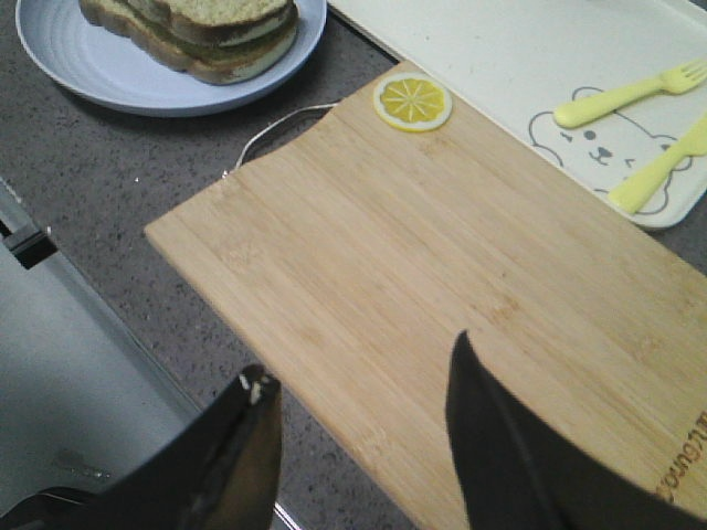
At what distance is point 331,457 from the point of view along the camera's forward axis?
0.947ft

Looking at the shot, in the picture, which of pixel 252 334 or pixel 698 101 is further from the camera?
pixel 698 101

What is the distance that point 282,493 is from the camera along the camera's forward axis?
0.278 m

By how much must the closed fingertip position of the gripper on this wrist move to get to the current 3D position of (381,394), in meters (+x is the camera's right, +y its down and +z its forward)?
(0.014, 0.045, 0.176)

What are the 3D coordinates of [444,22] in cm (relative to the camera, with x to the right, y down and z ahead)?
(8.2, -20.0, 47.6)

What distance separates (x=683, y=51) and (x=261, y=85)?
1.224 ft

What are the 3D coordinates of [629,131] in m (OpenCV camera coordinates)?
(0.218, -0.094, 0.429)

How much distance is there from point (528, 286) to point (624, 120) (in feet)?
0.634

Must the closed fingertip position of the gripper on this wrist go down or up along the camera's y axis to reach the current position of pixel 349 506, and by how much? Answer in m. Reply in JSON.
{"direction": "down", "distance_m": 0.097}

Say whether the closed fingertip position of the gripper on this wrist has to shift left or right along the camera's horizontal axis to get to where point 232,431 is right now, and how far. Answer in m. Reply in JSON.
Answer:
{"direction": "left", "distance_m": 0.021}

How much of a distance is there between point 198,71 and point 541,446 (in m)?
0.388

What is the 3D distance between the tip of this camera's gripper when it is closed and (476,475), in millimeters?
30

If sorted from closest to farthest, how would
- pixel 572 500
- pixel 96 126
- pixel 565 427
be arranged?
pixel 572 500, pixel 565 427, pixel 96 126

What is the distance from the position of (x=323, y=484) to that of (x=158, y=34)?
0.333m

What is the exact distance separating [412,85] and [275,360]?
231 millimetres

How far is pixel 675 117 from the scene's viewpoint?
1.449 feet

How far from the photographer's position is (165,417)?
1086 millimetres

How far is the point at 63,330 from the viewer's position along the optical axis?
115.7cm

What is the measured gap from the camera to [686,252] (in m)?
0.380

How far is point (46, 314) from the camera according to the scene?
1.172 metres

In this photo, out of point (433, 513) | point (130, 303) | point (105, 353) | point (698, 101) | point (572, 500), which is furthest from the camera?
point (105, 353)

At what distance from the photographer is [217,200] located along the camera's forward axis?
1.136ft

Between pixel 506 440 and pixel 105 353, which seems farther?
pixel 105 353

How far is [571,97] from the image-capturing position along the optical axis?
44.3cm

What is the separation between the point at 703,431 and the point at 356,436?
0.622 ft

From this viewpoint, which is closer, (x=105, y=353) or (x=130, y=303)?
(x=130, y=303)

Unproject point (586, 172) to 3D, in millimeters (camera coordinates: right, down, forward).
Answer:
(174, -59, 403)
